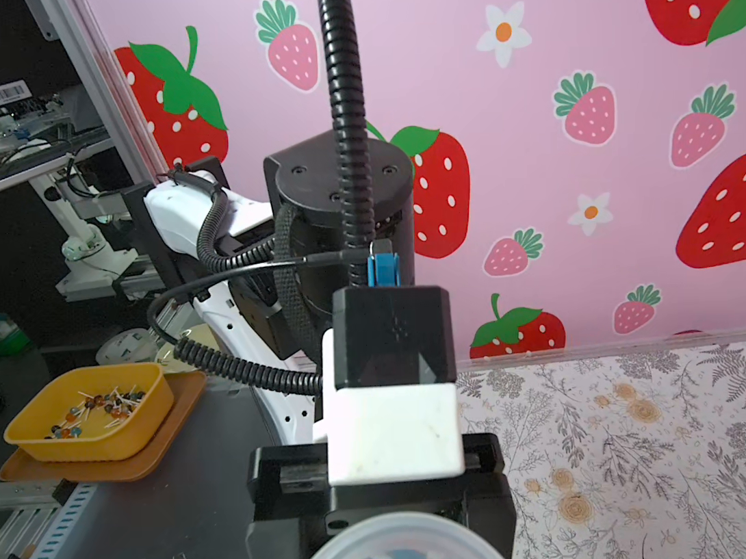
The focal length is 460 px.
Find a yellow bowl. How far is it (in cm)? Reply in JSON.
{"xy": [116, 443], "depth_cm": 70.7}
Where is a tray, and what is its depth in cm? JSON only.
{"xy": [20, 469], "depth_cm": 76.3}
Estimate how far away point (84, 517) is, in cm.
68.0
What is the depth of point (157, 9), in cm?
55.0
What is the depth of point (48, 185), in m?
0.79
